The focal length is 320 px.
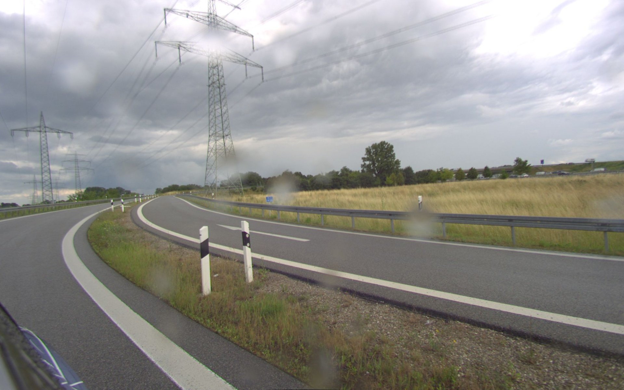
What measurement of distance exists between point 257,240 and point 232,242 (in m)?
0.81

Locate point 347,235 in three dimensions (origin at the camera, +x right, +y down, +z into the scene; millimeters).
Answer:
(1444, 1449, 11654)

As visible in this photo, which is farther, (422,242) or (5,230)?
(5,230)

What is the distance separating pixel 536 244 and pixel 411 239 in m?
3.35

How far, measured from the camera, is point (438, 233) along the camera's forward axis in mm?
13507

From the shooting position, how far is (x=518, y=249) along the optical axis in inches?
326

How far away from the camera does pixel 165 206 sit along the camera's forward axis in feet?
118

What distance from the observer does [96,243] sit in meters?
11.4

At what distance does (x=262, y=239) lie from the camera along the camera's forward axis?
10773 mm

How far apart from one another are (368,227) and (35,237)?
13747mm

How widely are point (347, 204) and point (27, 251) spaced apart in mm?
22544

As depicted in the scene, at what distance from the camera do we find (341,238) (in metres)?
10.8

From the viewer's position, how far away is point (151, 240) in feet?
37.3

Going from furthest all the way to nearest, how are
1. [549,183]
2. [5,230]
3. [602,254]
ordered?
[549,183], [5,230], [602,254]

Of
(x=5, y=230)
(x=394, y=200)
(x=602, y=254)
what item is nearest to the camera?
(x=602, y=254)

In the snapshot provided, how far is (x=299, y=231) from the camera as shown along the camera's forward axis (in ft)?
42.3

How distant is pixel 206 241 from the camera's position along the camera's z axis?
10.0 metres

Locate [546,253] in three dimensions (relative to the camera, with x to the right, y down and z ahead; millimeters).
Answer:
(5671, 1375, 7683)

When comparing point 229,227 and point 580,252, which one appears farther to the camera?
point 229,227

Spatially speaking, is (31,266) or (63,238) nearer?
(31,266)

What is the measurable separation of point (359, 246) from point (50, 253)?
897 centimetres

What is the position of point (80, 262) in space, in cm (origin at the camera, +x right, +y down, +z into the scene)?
(-570, 167, 815)

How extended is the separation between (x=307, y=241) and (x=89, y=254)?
243 inches
